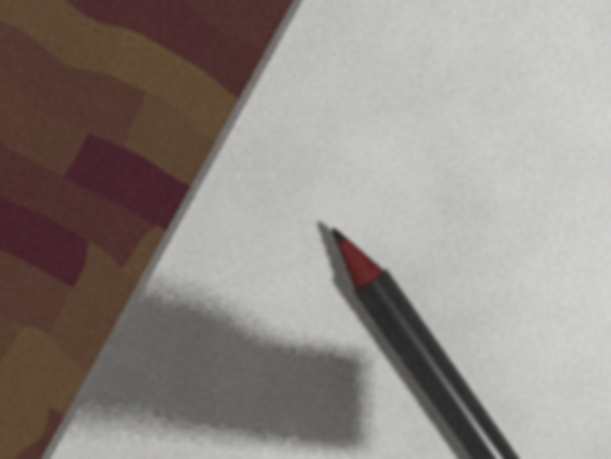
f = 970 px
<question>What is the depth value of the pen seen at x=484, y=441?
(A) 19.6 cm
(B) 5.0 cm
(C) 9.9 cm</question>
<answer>(A) 19.6 cm</answer>
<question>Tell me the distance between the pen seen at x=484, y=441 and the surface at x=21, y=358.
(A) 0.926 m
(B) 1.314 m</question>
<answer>(A) 0.926 m</answer>
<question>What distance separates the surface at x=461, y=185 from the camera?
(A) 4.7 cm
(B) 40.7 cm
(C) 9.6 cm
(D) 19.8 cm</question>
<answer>(D) 19.8 cm</answer>
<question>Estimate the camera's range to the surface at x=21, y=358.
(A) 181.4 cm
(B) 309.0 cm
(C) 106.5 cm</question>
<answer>(C) 106.5 cm</answer>
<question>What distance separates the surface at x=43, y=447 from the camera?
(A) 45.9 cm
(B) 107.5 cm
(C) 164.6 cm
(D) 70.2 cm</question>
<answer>(B) 107.5 cm</answer>
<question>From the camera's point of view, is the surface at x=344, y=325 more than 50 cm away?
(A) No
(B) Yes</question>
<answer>(A) No</answer>
